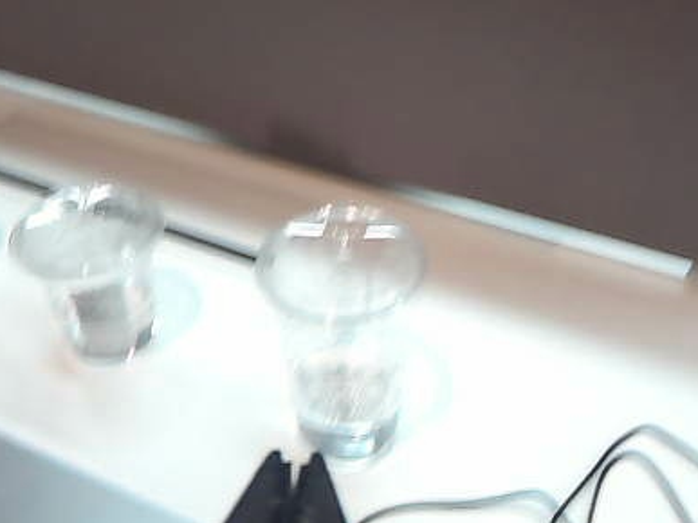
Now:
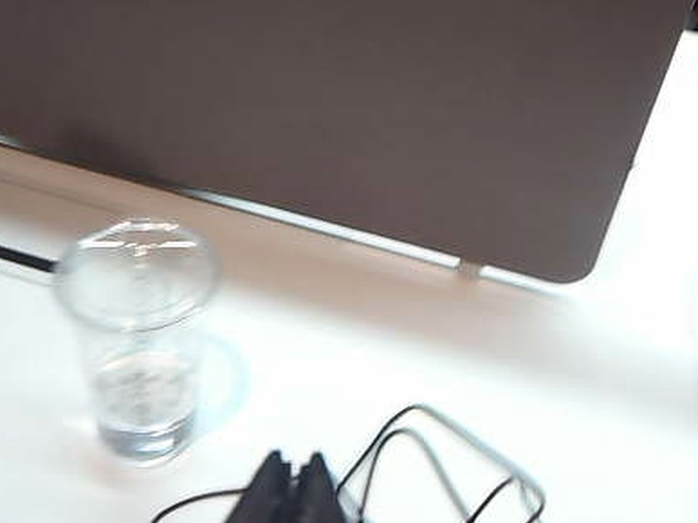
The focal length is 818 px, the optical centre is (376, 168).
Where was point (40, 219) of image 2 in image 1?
[245, 213]
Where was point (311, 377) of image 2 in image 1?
[521, 388]
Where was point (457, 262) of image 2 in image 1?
[687, 271]
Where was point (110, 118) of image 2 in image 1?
[312, 112]
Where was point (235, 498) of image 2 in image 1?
[441, 513]
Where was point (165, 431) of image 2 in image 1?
[366, 432]
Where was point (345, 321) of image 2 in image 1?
[558, 329]
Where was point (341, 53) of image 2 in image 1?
[556, 30]
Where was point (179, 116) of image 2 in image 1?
[380, 108]
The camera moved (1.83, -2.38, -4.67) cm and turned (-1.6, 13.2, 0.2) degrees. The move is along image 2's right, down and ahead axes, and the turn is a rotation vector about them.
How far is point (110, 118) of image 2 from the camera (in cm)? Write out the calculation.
Match in image 1: (312, 112)
Lens distortion: small
Without the rotation = (312, 112) rotated by (1.6, -13.2, -0.2) degrees = (115, 86)
Parallax in y = 86 - 118 = -32 px
Pixels from centre = 86 - 168 = -82 px
Depth = (focal length × move down - pixels from centre × move ahead) / parallax = (818 × (-2.38) - (-82) × (-4.67)) / (-32) = (-1946.84 - 382.94) / (-32) = -2329.78 / (-32) = 72.8 cm
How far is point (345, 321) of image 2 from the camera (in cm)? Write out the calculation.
Match in image 1: (558, 329)
Lens distortion: small
Without the rotation = (558, 329) rotated by (1.6, -13.2, -0.2) degrees = (367, 301)
Parallax in x = 367 - 345 = 22 px
Pixels from centre = 367 - 376 = -9 px
Depth = (focal length × move right - pixels from centre × move ahead) / parallax = (818 × 1.83 - (-9) × (-4.67)) / 22 = (1496.94 - 42.03) / 22 = 1454.91 / 22 = 66.1 cm
